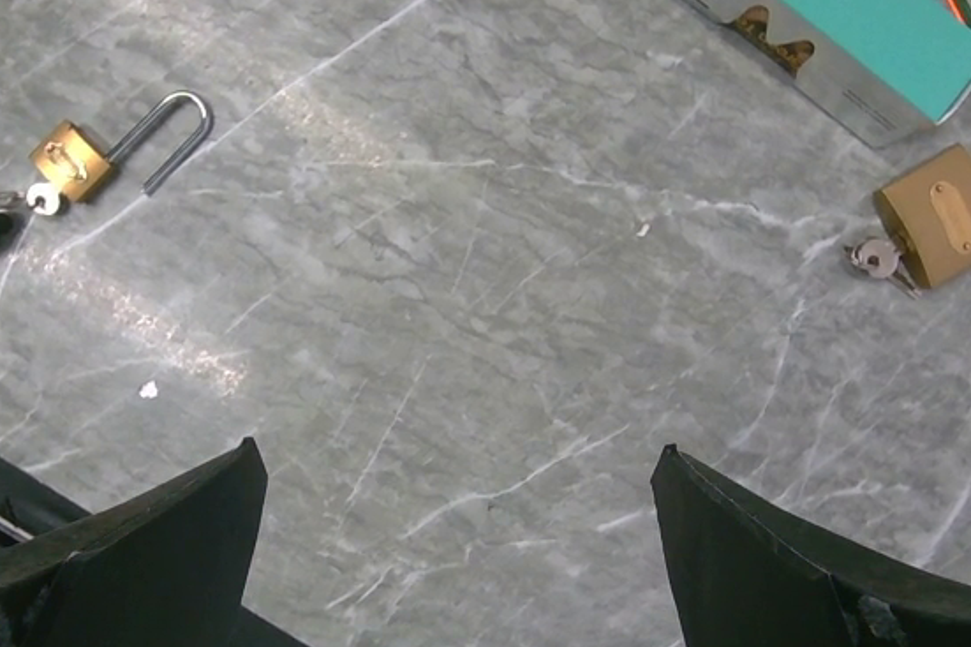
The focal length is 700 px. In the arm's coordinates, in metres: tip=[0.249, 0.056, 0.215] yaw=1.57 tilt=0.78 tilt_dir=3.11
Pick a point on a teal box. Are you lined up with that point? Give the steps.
Teal box: at (864, 41)
Going straight down, the gripper lands at: (465, 379)
Error right in the image ≈ 0.174 m
Error up in the image ≈ 0.150 m
Image right, in the arm's axes = (cos(yaw), sin(yaw)) = (cos(1.57), sin(1.57)) = (0.001, 1.000)
Image up, in the arm's axes = (-sin(yaw), cos(yaw)) = (-1.000, 0.001)
Move = error right · image right + error up · image up = 0.174 · (0.001, 1.000) + 0.150 · (-1.000, 0.001) = (-0.150, 0.174) m
Goal = tip + move = (0.249, 0.056) + (-0.150, 0.174) = (0.099, 0.230) m
Length of the move = √((-0.150)² + 0.174²) = 0.230 m
Lined up (within 0.02 m)? 0.230 ≥ 0.02, so no
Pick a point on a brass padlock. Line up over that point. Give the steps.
Brass padlock: at (938, 208)
Going straight down, the gripper lands at: (465, 379)
Error right in the image ≈ 0.234 m
Error up in the image ≈ 0.084 m
Image right, in the arm's axes = (cos(yaw), sin(yaw)) = (cos(1.57), sin(1.57)) = (0.001, 1.000)
Image up, in the arm's axes = (-sin(yaw), cos(yaw)) = (-1.000, 0.001)
Move = error right · image right + error up · image up = 0.234 · (0.001, 1.000) + 0.084 · (-1.000, 0.001) = (-0.084, 0.234) m
Goal = tip + move = (0.249, 0.056) + (-0.084, 0.234) = (0.165, 0.290) m
Length of the move = √((-0.084)² + 0.234²) = 0.249 m
Lined up already (within 0.02 m)? 0.249 ≥ 0.02, so no
